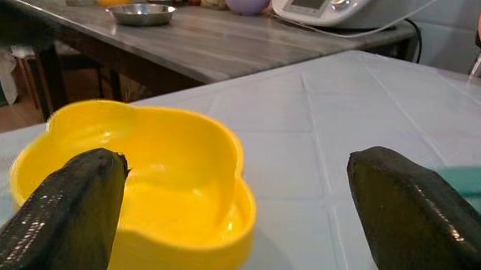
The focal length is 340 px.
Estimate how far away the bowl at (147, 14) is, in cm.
76.9
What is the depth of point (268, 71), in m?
0.500
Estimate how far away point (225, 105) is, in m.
0.377
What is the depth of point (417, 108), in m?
0.397
